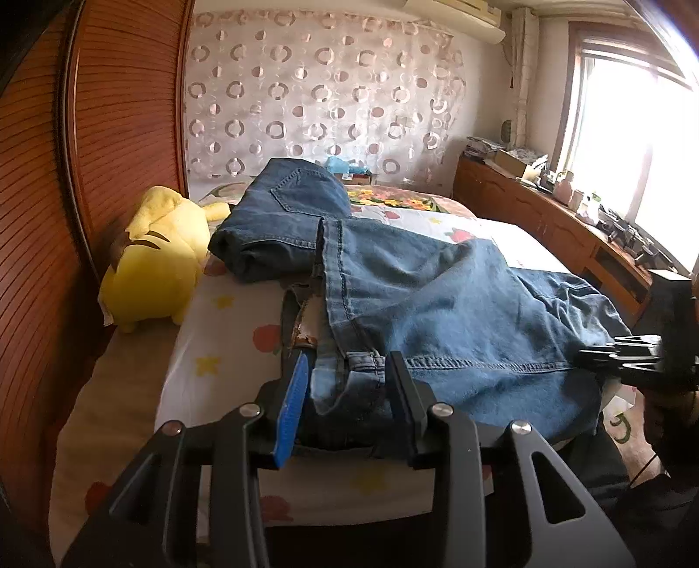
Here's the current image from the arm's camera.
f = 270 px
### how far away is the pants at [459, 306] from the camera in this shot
Around 21.7 cm

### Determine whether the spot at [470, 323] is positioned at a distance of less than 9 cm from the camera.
No

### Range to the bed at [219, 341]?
Around 22.4 cm

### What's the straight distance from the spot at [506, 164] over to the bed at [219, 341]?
Around 213.7 cm

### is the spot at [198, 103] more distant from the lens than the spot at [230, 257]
Yes

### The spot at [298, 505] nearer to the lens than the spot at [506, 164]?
Yes

